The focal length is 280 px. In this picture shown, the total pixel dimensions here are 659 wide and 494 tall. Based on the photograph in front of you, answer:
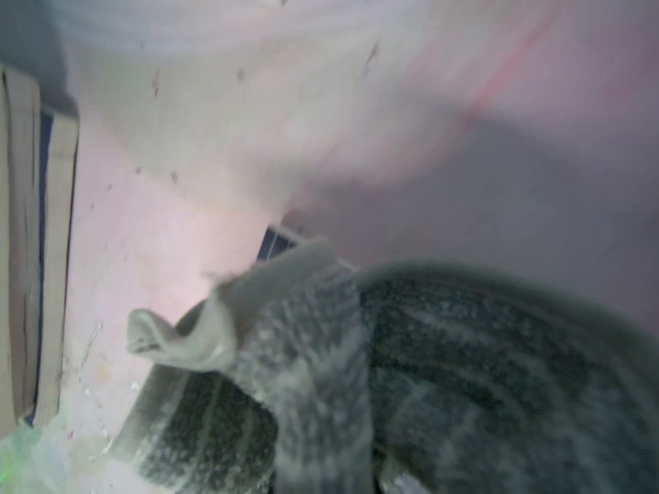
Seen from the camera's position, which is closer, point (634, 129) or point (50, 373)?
point (634, 129)

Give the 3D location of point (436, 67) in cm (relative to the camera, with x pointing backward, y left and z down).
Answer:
(-8.0, -3.0, -4.7)

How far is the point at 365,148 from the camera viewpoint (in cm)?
8.9

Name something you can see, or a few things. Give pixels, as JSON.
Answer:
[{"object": "cloth", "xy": [452, 363]}]

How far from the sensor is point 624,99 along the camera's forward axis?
2.75 inches

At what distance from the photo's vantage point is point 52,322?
147 millimetres

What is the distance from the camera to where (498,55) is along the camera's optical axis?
76 millimetres

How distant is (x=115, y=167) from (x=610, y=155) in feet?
0.580

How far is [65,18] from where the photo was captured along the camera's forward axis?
0.120 meters

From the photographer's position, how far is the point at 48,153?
0.119m

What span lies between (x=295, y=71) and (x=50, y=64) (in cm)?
13.4

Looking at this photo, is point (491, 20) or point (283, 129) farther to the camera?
point (283, 129)

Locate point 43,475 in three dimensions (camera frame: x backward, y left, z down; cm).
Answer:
(-19.4, 21.8, 16.2)

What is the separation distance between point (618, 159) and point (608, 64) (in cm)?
2.1

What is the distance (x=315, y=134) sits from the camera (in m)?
0.093

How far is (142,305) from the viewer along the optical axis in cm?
13.2

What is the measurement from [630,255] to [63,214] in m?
0.220

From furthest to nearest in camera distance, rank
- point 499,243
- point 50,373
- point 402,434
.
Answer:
point 50,373 > point 499,243 > point 402,434
